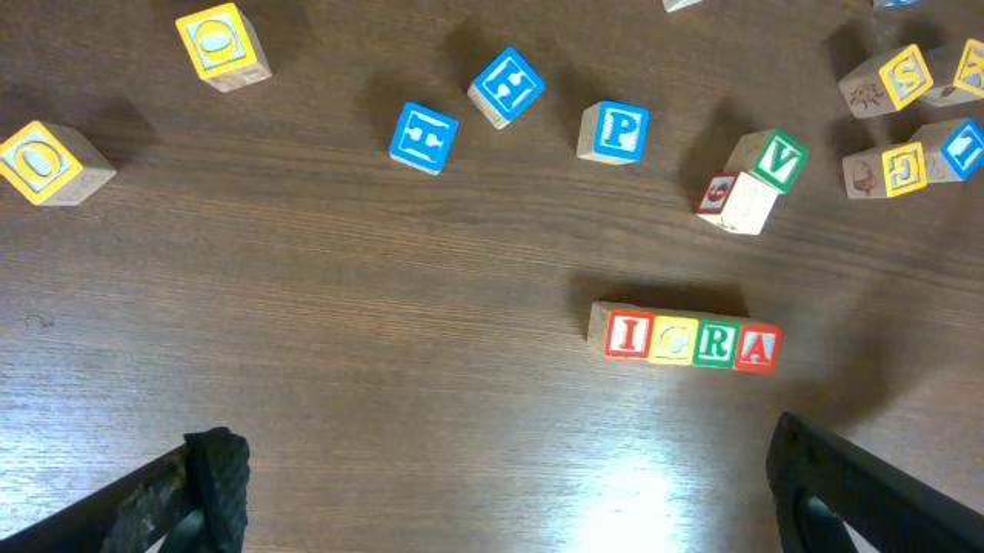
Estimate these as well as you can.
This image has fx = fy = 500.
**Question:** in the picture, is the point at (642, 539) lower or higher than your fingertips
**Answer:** The point at (642, 539) is lower in the picture.

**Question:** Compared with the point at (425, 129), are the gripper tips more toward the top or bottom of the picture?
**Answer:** The gripper tips are closer to the bottom edge than the point at (425, 129).

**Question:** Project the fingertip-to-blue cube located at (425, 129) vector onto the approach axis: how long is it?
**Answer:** Still 8.2 in.

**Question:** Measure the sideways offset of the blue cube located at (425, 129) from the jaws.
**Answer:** Roughly 1.4 in left for the blue cube located at (425, 129).

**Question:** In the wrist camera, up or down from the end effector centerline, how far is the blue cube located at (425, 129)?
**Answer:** Nudge it 1.0 in up.

